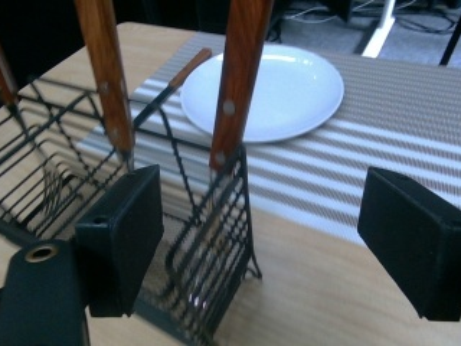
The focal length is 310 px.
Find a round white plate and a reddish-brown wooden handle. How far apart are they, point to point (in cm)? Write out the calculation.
Round white plate: at (297, 97), depth ≈ 39.5 cm
Reddish-brown wooden handle: at (94, 23), depth ≈ 13.5 cm
Difference in the image plane ≈ 14.7 cm
Depth difference = 39.5 - 13.5 = 26.0 cm
Straight-line distance = √(difference in the image plane² + depth difference²) = √(14.7² + 26.0²) = 29.9 cm
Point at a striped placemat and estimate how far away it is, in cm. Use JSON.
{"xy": [419, 124], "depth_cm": 34.6}
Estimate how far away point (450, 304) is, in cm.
7.2
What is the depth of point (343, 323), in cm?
22.4
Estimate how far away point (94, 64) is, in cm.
14.8
